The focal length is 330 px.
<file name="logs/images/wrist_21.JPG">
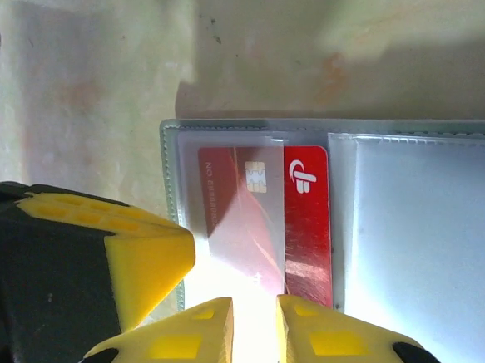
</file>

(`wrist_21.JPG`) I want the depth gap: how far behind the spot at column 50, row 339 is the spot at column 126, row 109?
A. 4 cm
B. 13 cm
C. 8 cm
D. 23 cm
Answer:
C
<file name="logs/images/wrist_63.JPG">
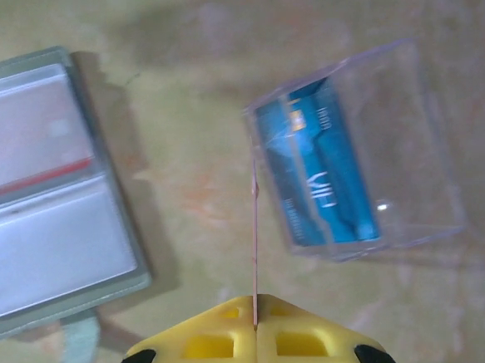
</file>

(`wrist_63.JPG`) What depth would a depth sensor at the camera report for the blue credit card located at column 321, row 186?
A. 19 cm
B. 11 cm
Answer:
A
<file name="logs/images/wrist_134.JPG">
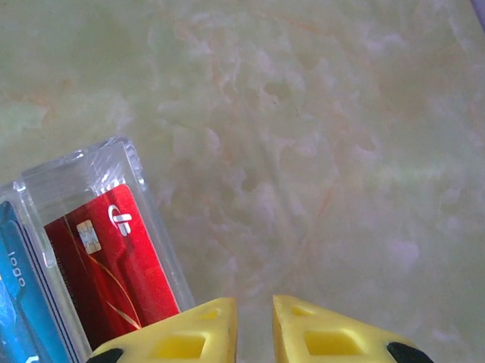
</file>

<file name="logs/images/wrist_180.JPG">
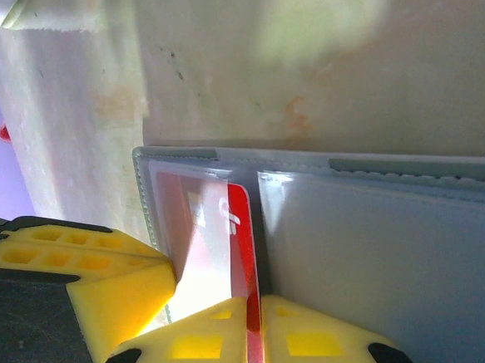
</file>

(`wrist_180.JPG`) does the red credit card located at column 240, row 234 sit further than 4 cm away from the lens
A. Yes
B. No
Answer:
A
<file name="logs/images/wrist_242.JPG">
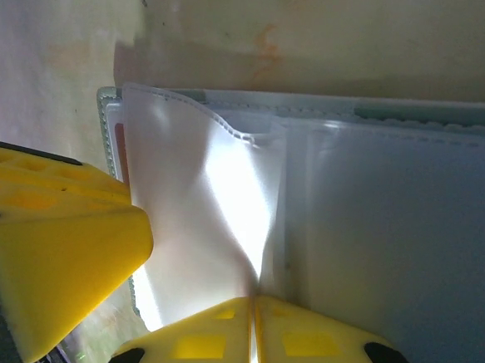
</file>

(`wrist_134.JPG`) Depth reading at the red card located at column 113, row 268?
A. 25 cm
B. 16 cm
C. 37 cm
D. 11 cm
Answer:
D
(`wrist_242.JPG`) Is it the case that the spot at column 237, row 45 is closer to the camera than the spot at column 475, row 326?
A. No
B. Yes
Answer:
A
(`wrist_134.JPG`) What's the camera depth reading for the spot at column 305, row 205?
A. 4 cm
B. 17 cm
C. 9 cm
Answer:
B
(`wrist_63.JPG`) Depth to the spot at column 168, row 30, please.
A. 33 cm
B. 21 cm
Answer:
B
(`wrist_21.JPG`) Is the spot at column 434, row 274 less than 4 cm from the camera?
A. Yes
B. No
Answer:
B
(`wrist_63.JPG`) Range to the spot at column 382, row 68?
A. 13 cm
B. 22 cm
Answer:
B
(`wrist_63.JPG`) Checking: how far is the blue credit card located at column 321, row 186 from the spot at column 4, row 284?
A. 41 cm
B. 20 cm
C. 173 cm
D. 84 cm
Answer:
B
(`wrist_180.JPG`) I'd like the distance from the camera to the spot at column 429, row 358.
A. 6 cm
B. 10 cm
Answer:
A
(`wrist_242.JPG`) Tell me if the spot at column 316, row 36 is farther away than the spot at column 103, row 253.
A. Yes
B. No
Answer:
B
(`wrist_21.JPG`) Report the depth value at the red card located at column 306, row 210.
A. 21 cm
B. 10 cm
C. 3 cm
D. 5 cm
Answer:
B
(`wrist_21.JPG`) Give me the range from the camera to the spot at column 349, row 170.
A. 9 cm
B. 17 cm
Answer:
A
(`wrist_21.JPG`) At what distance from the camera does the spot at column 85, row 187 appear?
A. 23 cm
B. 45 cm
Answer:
A
